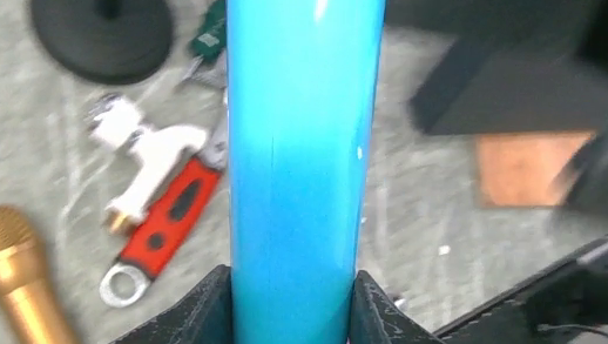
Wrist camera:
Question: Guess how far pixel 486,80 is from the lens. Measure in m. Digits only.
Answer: 0.457

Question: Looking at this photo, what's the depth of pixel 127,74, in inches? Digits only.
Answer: 16.3

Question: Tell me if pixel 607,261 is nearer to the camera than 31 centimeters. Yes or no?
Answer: no

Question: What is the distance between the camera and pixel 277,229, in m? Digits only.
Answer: 0.111

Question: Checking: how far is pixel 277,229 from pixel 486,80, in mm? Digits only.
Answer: 397

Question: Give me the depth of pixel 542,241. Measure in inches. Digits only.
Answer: 23.5

